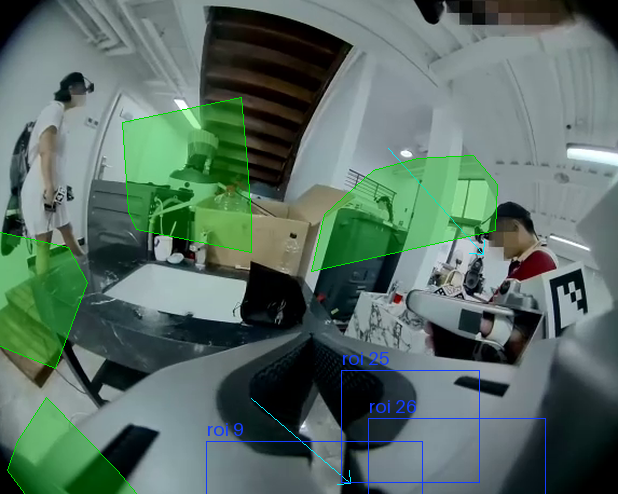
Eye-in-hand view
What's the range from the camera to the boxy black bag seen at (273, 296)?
Roughly 0.48 m.
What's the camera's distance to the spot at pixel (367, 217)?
Roughly 1.17 m.
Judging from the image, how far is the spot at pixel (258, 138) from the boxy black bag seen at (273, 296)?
Roughly 2.27 m.
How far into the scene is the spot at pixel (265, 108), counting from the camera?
Roughly 1.50 m.
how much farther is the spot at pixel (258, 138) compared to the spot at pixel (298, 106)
Roughly 0.42 m.
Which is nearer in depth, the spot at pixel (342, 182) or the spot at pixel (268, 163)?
The spot at pixel (342, 182).
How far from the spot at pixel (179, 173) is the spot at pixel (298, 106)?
Roughly 1.47 m.
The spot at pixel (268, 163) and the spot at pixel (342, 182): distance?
Roughly 1.73 m.
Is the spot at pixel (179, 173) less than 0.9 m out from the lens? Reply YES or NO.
NO.
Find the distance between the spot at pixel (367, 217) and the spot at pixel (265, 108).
Roughly 1.67 m.
